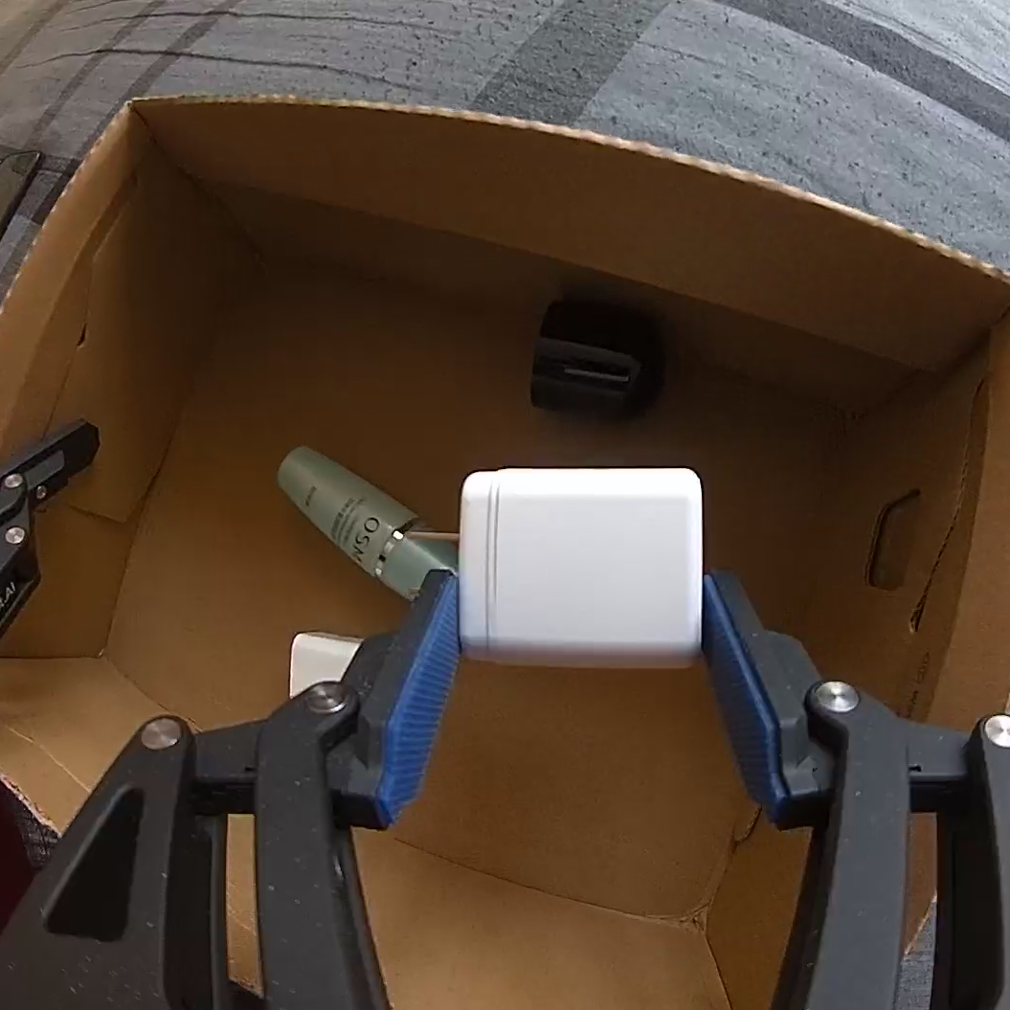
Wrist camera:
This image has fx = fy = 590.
Operator: Checking: how far is the cardboard box @ (245, 280) from my camera right now, in meters?
Robot: 0.238 m
Operator: Is the small white charger @ (580, 565) more than 0.02 m in width?
Robot: Yes
Operator: Measure the straight-line distance from the small white charger @ (580, 565) to the cardboard box @ (245, 280). Measure in meters.
Robot: 0.223 m
Operator: Compute the depth of the small white charger @ (580, 565) in camera coordinates. Measure in meters.
Robot: 0.114 m
